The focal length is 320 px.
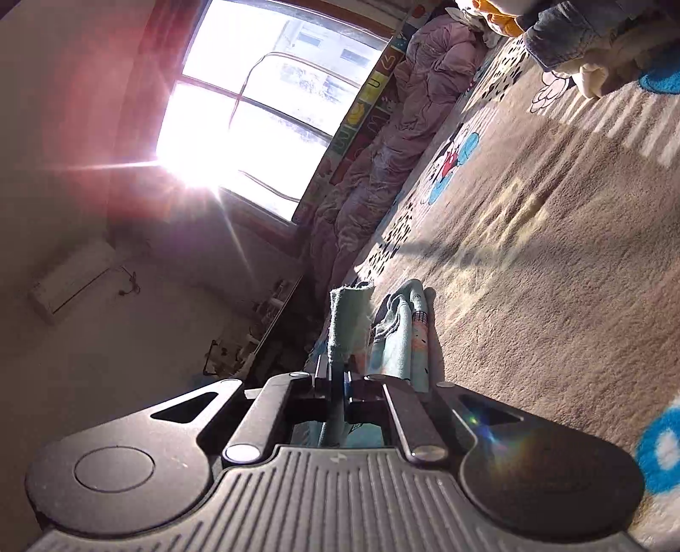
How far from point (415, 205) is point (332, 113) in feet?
3.785

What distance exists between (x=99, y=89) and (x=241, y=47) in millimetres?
1004

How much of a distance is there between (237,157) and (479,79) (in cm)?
153.3

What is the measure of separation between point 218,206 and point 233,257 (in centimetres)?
40.0

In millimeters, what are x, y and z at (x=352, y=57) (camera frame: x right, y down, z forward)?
(88, -1258, 1396)

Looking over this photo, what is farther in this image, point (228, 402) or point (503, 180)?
point (503, 180)

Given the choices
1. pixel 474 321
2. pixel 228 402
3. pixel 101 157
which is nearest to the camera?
pixel 228 402

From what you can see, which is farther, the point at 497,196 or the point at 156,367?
the point at 156,367

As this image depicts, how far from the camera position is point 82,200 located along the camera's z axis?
1763mm

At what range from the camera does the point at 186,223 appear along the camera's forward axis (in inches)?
85.60

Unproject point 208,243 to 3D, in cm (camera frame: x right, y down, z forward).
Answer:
(-94.6, -33.4, 221.7)

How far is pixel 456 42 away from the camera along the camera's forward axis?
34.71 inches

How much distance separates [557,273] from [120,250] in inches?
114.42

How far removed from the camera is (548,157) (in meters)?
0.224

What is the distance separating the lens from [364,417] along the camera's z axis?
0.089 metres

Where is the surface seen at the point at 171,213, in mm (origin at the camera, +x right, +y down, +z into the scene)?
(-1263, -573, 2159)

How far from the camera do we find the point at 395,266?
59.2 centimetres

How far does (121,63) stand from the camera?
134.2 cm

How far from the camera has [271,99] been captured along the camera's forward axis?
1611 mm

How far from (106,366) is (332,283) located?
1561mm

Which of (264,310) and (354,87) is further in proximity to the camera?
(264,310)

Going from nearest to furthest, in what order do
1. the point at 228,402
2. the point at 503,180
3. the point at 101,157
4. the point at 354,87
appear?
the point at 228,402
the point at 503,180
the point at 354,87
the point at 101,157

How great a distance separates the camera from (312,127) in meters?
1.661
